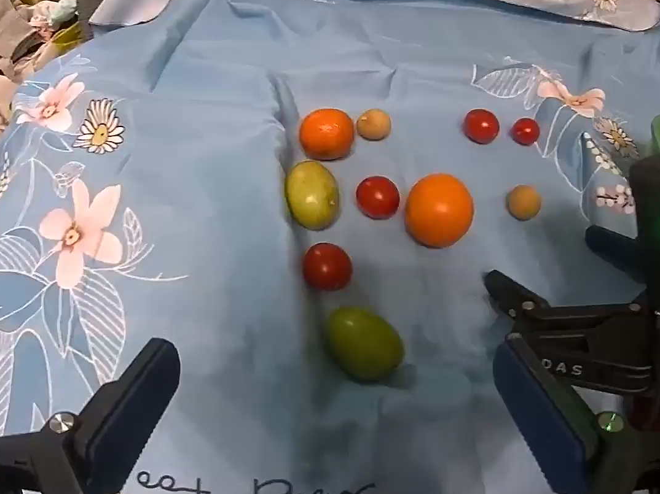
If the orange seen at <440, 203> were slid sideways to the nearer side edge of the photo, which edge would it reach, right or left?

right

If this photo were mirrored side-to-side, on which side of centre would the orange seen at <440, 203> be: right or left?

left

